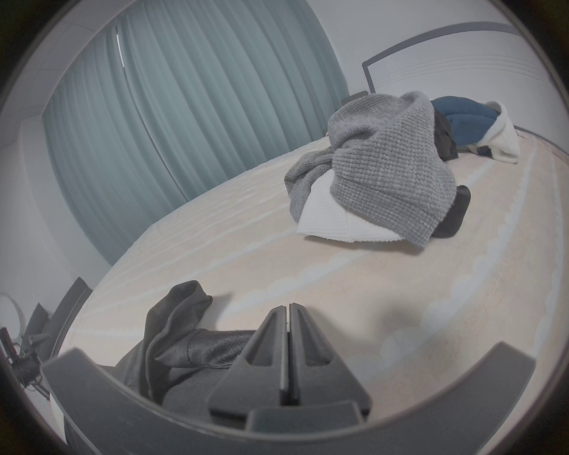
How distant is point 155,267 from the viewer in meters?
0.261

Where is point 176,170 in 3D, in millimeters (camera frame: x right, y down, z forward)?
(-904, -483, 1084)

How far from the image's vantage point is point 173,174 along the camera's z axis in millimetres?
1090

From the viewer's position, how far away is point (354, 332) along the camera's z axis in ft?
0.242

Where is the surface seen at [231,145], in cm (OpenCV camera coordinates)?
(-42.0, -64.9, 109.7)

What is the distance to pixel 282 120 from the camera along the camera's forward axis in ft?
3.531

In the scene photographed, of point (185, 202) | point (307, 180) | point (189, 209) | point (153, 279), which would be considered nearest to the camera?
point (307, 180)

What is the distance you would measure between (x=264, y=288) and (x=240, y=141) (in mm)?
1260

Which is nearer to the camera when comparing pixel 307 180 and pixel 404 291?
pixel 404 291

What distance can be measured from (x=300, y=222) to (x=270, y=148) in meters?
1.208

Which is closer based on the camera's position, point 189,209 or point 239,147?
point 189,209

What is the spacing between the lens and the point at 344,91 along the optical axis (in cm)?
103.0

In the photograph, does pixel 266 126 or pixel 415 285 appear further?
pixel 266 126

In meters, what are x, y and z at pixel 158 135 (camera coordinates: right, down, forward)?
(-1.020, -0.750, 0.912)

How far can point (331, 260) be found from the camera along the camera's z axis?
12.5 cm

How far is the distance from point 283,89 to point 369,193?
1.371 meters

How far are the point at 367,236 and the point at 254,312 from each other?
0.102 metres

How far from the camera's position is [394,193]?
3.06 inches

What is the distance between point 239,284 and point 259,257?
0.037m

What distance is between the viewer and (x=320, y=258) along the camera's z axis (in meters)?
0.131

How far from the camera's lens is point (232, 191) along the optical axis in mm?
544

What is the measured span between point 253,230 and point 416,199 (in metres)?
0.194

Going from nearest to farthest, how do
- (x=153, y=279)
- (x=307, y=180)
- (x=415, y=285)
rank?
(x=415, y=285) → (x=307, y=180) → (x=153, y=279)
